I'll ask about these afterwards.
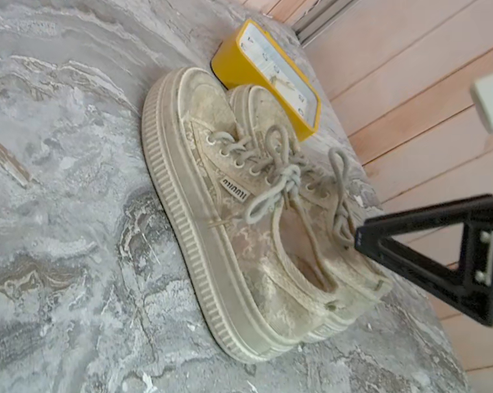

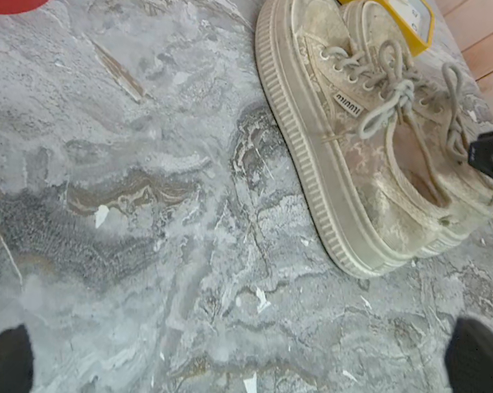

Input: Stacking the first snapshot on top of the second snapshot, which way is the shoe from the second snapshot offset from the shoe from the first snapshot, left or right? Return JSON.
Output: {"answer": "right"}
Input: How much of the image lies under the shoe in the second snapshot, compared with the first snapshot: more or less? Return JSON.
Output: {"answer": "more"}
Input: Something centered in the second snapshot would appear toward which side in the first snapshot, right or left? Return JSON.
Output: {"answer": "left"}
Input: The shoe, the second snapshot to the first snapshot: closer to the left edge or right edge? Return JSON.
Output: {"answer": "left edge"}
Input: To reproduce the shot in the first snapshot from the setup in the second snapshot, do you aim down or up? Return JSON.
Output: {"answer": "up"}
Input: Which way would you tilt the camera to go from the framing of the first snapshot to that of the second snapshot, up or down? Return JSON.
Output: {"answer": "down"}
